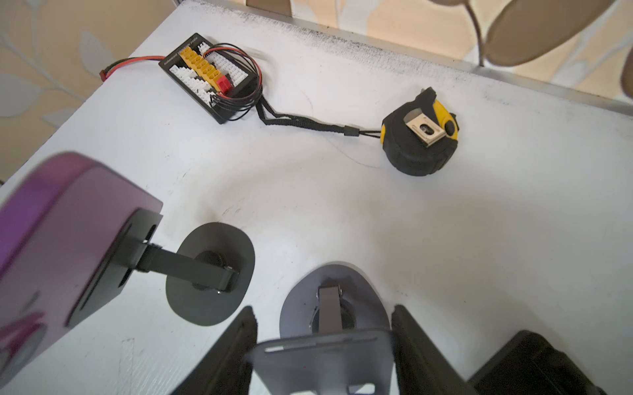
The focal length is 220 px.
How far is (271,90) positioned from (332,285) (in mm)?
225

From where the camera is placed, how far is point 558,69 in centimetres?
23.3

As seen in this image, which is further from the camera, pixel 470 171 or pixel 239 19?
pixel 239 19

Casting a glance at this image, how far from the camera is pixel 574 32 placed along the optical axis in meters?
0.206

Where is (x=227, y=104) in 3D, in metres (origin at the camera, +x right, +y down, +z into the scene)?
(-0.111, -0.093, 0.254)

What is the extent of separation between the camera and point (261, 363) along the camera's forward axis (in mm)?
86

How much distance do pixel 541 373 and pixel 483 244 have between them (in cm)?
8.1

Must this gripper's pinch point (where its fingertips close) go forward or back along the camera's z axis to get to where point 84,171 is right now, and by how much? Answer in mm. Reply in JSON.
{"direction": "back", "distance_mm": 34}

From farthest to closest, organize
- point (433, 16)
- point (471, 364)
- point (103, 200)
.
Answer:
point (433, 16) → point (471, 364) → point (103, 200)

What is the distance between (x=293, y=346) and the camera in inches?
3.08

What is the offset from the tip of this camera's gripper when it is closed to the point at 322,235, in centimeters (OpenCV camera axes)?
(-0.1, -1.2, 11.0)

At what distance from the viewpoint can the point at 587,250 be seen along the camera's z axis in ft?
0.566

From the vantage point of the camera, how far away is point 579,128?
8.17 inches

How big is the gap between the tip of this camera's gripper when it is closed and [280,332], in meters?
0.110

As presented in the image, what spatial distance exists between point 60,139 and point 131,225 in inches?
12.64

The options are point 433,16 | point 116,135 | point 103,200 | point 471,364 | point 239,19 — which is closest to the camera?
point 103,200

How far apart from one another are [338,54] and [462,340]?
30.5 centimetres

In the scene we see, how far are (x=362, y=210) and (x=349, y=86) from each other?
0.143 meters

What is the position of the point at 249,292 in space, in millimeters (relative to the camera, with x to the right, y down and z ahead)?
(-66, 84, 196)

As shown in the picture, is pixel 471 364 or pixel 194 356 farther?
pixel 194 356

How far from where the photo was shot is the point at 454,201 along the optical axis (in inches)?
7.84

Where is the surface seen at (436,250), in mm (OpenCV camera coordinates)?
(94, 47, 187)

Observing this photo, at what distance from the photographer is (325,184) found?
22.2 cm

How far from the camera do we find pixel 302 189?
223 mm

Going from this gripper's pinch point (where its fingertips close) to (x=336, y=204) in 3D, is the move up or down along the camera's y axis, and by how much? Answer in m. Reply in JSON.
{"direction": "up", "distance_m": 0.039}

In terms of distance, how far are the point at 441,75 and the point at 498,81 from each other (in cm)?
5.6

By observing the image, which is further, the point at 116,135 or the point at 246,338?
the point at 116,135
